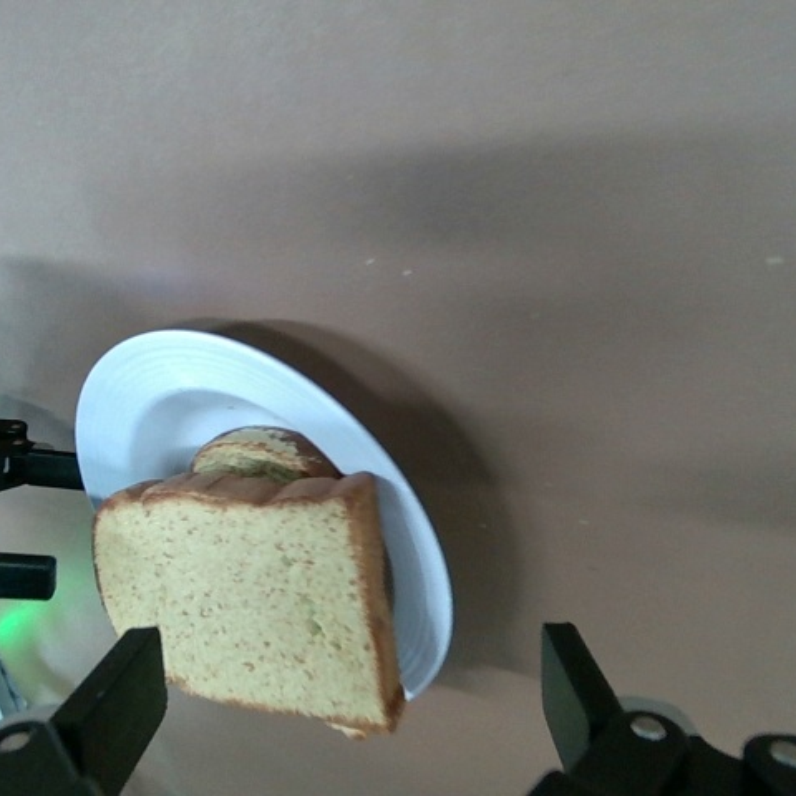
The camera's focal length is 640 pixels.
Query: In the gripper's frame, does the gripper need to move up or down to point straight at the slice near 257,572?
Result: down
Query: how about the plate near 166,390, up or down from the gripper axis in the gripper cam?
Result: up
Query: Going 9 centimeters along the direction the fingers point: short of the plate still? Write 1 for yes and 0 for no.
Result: 1
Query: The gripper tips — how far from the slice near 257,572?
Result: 11.8 centimeters
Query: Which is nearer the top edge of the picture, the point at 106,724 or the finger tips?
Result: the finger tips
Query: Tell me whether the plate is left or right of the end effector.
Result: left
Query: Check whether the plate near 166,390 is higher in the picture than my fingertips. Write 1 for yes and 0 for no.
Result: 1
